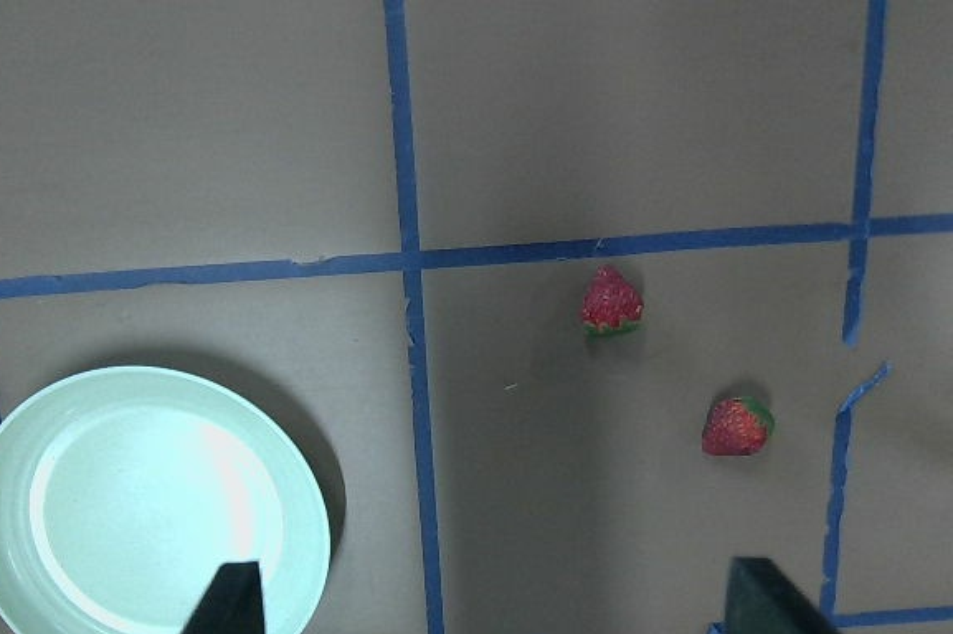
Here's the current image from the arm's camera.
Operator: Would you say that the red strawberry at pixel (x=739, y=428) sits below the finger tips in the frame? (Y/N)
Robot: N
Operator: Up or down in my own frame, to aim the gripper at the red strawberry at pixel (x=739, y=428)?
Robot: down
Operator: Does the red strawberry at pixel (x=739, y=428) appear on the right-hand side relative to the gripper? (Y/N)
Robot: Y
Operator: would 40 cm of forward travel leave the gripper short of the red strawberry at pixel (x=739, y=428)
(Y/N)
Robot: N
